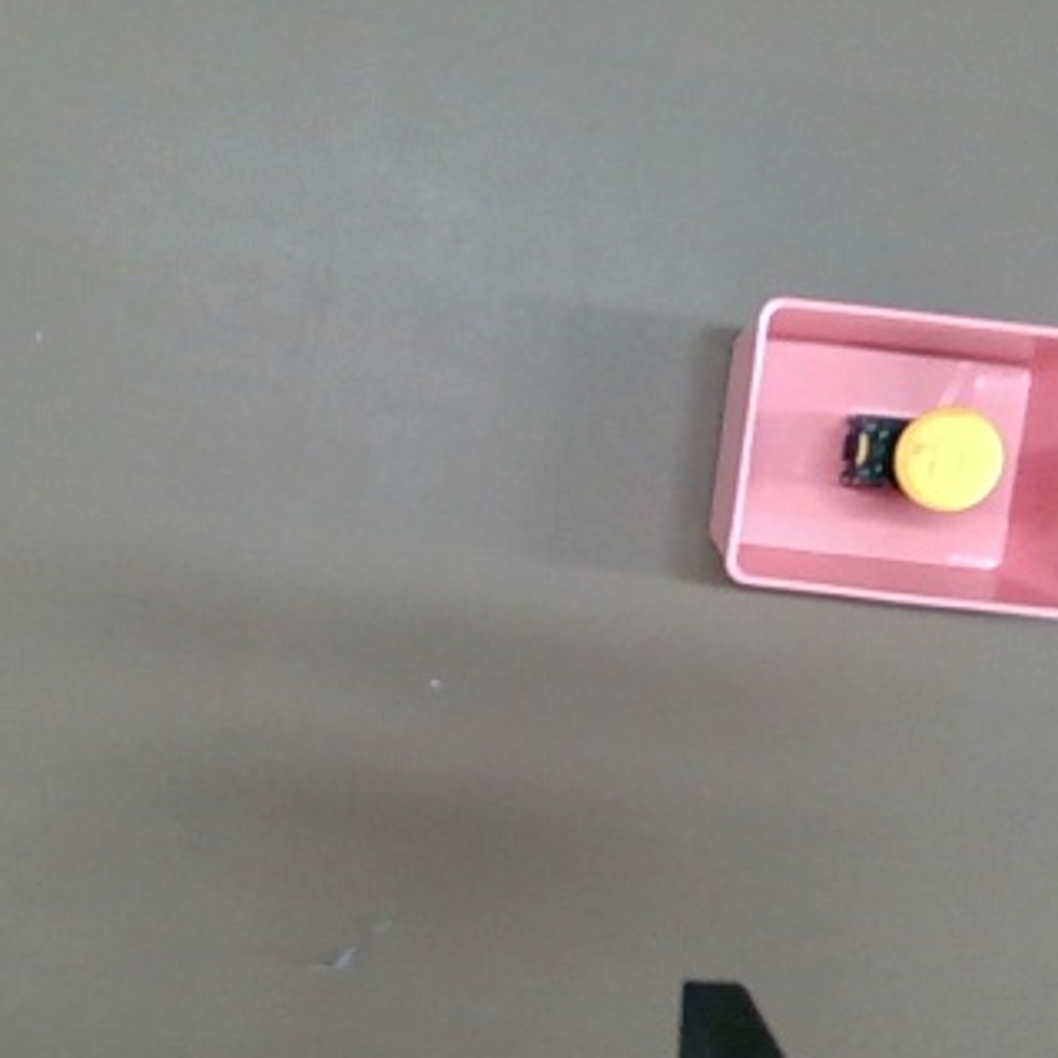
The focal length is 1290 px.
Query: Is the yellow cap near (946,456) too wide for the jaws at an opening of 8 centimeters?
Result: No
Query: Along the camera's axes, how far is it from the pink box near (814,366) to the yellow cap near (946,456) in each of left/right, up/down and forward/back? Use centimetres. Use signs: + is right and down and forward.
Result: [2.4, 4.4, -7.8]
